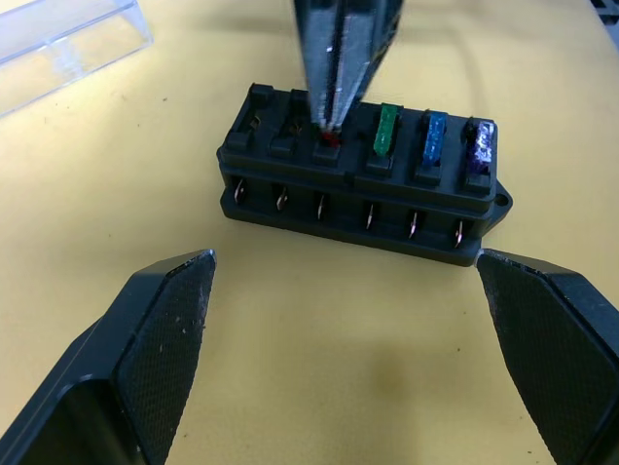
[request] How far do you reckon the red fuse near 331,139 is from point 382,382 (meters)?
[reply] 0.078
[request] How far do you reckon point 505,23 is from point 119,215 (meters)?
[reply] 0.222
[request] How far do you reckon point 96,109 is from point 158,402 (meters)?
[reply] 0.163
[request] How far do you reckon point 54,163 is from point 311,256 (meters)?
[reply] 0.121
[request] If I'm looking through this camera, how far away is point 311,256 (meters)?
[reply] 0.142
[request] Which has the lower depth value, point 505,23 or point 382,382?
[reply] point 382,382
